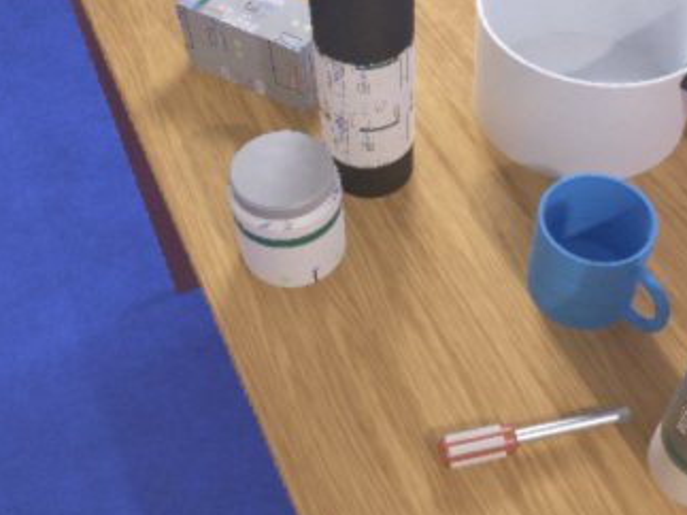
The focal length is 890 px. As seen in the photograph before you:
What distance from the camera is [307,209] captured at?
0.627 metres

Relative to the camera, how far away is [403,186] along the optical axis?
29.55 inches

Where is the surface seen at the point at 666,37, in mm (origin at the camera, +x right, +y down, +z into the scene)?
(298, -203, 788)

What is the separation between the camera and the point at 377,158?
70.5 centimetres

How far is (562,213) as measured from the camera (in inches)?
26.42

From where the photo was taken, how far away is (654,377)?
25.00 inches

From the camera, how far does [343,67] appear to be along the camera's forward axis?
62.8cm

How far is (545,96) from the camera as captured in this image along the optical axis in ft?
2.223

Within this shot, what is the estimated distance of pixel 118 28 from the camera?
0.890 meters

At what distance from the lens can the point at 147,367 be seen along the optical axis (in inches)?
55.39
